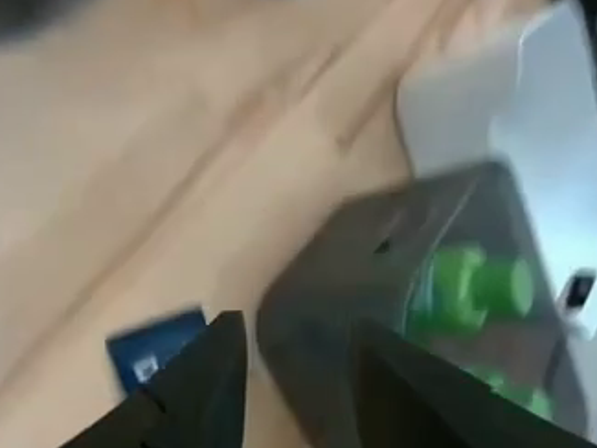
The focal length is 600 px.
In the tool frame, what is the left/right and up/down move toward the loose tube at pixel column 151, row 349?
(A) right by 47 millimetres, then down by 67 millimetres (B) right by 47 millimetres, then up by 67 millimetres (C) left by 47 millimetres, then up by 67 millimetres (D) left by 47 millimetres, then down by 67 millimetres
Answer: (D) left by 47 millimetres, then down by 67 millimetres
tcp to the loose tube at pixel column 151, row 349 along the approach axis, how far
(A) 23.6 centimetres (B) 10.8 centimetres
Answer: (B) 10.8 centimetres
